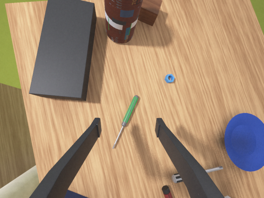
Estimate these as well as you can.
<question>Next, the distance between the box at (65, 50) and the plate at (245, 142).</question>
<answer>approximately 47.1 cm</answer>
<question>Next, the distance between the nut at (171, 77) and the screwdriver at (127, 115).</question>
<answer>approximately 14.3 cm</answer>
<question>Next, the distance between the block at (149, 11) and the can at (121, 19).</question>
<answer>approximately 10.3 cm</answer>
